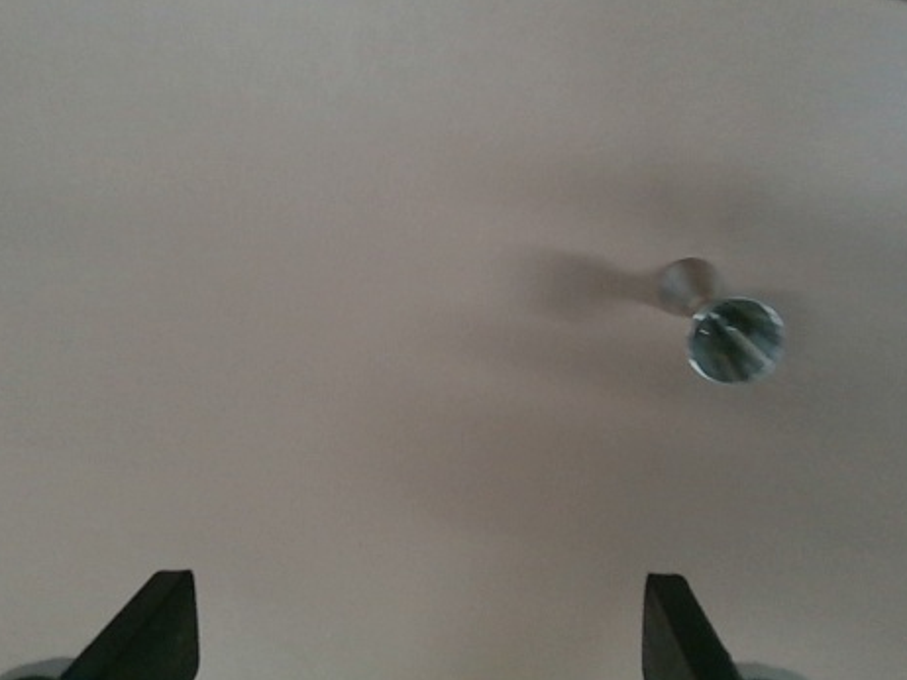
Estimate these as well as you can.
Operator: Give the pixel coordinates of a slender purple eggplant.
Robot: I can't see the slender purple eggplant here.
